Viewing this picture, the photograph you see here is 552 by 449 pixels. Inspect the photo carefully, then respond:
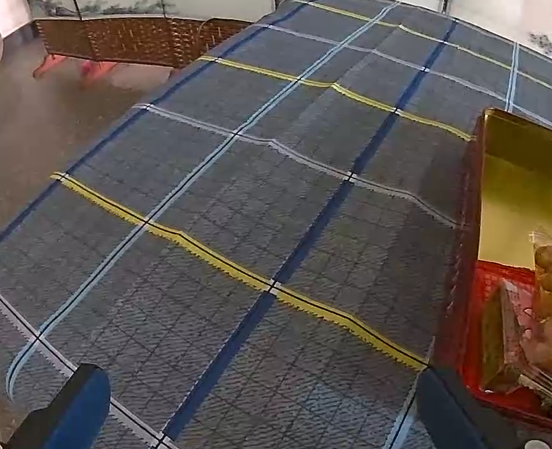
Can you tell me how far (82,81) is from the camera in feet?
5.55

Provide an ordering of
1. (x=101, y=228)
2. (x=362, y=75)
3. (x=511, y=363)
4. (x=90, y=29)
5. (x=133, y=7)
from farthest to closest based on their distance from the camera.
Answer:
1. (x=90, y=29)
2. (x=133, y=7)
3. (x=362, y=75)
4. (x=101, y=228)
5. (x=511, y=363)

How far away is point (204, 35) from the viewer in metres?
1.32

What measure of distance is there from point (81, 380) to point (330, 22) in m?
0.53

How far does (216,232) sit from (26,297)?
13.9 centimetres

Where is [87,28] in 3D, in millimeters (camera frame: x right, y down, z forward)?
(-852, -923, 1517)

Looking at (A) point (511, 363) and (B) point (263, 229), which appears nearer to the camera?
(A) point (511, 363)

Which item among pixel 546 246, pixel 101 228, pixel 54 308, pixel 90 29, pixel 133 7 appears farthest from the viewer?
pixel 90 29

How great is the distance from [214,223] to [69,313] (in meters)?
0.11

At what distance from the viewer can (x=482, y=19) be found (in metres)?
0.86

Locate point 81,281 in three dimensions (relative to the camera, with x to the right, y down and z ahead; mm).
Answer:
(-127, 36, 234)

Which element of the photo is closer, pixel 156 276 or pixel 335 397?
pixel 335 397

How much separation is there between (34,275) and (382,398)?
0.775ft

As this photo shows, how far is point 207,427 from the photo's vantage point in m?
0.18

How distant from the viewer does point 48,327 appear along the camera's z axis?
0.21m

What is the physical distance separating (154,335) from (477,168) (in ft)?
0.74

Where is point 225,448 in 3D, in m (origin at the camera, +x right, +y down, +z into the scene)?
(-0.024, 0.109, 0.171)

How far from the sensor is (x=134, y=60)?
1564 mm

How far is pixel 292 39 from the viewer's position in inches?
17.60

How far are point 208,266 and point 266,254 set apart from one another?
0.04 meters

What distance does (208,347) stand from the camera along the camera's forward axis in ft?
0.68

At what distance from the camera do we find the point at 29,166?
51.87 inches

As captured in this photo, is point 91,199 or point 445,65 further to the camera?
point 445,65
